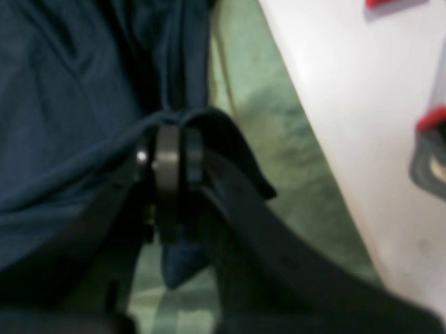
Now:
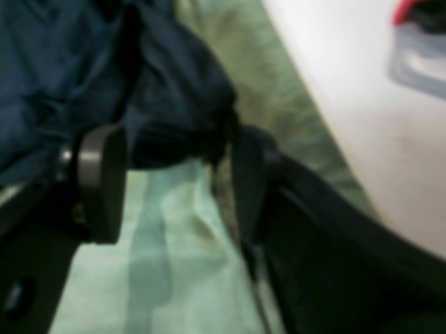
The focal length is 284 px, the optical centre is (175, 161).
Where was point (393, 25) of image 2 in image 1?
[417, 132]
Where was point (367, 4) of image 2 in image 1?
[392, 107]
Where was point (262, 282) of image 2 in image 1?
out of view
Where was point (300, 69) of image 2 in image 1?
[328, 160]
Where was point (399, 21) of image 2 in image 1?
[423, 130]
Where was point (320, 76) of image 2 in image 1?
[347, 170]
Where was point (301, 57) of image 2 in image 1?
[329, 148]
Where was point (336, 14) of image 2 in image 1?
[364, 112]
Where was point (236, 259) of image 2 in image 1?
out of view
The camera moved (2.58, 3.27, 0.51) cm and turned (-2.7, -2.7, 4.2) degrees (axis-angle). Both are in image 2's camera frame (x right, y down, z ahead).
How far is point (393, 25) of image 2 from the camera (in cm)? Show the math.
Match in image 1: (417, 132)
Lens distortion: small
Corrected for the turn = (417, 132) rotated by (2.7, 2.7, -4.2) degrees = (440, 98)
Parallax in y = 98 - 25 = 73 px
Pixels from centre = 98 - 161 = -63 px
Depth = (focal length * move down - pixels from centre * move ahead) / parallax = (284 * 3.27 - (-63) * 0.51) / 73 = (928.68 - (-32.13)) / 73 = 960.81 / 73 = 13.2 cm
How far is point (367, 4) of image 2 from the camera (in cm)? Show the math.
Match in image 1: (392, 107)
Lens distortion: small
Corrected for the turn = (392, 107) rotated by (2.7, 2.7, -4.2) degrees = (411, 74)
Parallax in y = 74 - 4 = 70 px
Pixels from centre = 74 - 161 = -87 px
Depth = (focal length * move down - pixels from centre * move ahead) / parallax = (284 * 3.27 - (-87) * 0.51) / 70 = (928.68 - (-44.37)) / 70 = 973.05 / 70 = 13.9 cm
